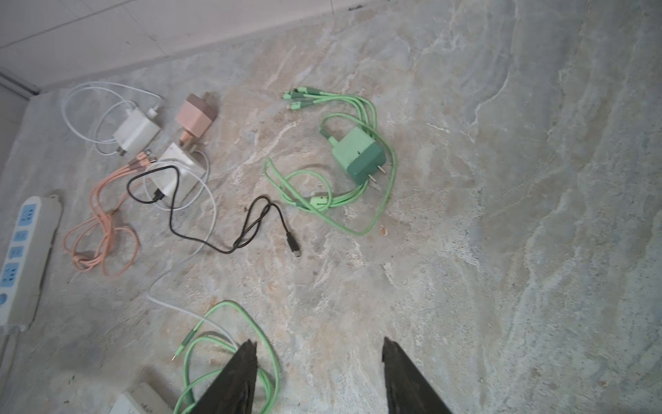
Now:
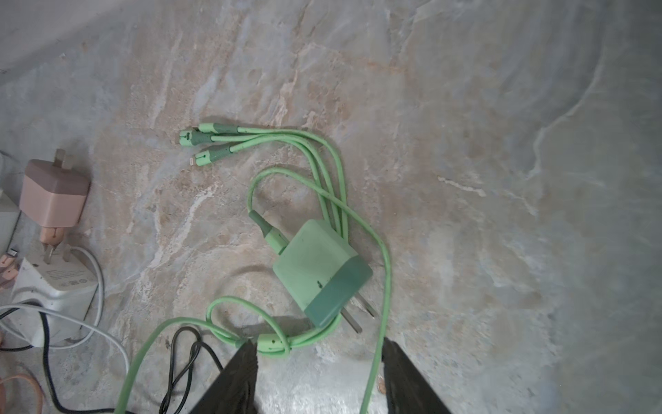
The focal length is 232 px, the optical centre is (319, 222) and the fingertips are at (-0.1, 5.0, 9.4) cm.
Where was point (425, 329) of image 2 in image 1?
[411, 199]
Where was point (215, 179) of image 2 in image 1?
[299, 117]
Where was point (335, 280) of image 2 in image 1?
[367, 150]
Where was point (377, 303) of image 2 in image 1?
[385, 184]
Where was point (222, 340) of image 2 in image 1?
[286, 203]
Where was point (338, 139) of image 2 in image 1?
[375, 102]
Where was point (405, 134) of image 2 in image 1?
[411, 102]
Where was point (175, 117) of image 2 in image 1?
[281, 85]
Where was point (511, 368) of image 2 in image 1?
[456, 219]
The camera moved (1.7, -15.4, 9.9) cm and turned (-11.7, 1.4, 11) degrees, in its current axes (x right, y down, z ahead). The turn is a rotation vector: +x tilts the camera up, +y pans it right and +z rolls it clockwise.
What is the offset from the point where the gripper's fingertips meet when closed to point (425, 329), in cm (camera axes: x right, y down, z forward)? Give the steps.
Match in image 1: (411, 199)
Lens distortion: small
Corrected for the turn = (411, 199) rotated by (11.7, -1.4, -11) degrees = (398, 133)
Parallax in y = 133 - 329 = -196 px
Pixels from centre = 133 - 222 = -89 px
Depth = (focal length * move down - pixels from centre * move ahead) / parallax = (232 * (-15.4) - (-89) * 9.9) / (-196) = (-3572.8 - (-881.1)) / (-196) = -2691.7 / (-196) = 13.7 cm
Right of the camera ~ 6.3 cm
Down from the camera ~ 5.9 cm
From the fingertips = (right, down, depth) - fingertips = (6.3, 5.9, 13.7) - (-0.1, 5.0, 9.4) = (6.4, 0.9, 4.3) cm
Between the fingers? no
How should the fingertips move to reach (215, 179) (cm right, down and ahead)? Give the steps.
Match in image 1: (299, 117)
Lens distortion: small, but non-square pixels can throw off triangulation
Depth by eye ~ 18.5 cm
Right of the camera ~ -8.2 cm
Down from the camera ~ -3.2 cm
From the fingertips = (right, down, depth) - fingertips = (-8.2, -3.2, 18.5) - (-0.1, 5.0, 9.4) = (-8.1, -8.2, 9.1) cm
Between the fingers? no
